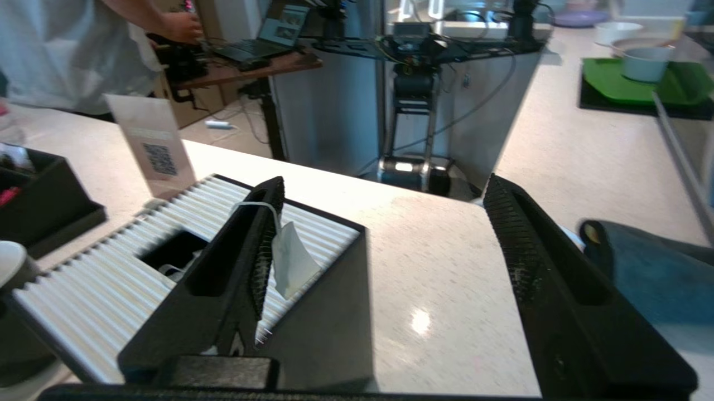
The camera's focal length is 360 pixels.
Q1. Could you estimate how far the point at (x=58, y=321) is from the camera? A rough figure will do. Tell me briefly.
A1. Estimated at 163 mm.

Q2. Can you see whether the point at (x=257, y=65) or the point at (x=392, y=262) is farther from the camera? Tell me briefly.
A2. the point at (x=257, y=65)

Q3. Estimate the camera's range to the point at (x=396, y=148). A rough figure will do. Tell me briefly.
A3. Somewhere near 1503 mm.

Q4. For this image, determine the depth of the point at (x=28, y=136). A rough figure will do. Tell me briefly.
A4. Approximately 749 mm.

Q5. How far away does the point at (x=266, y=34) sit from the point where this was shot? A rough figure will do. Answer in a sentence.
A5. It's about 1491 mm away.

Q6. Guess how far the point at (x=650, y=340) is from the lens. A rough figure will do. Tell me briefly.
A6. Roughly 64 mm from the viewpoint.

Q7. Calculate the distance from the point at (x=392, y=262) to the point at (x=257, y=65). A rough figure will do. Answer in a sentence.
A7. It's about 1081 mm.

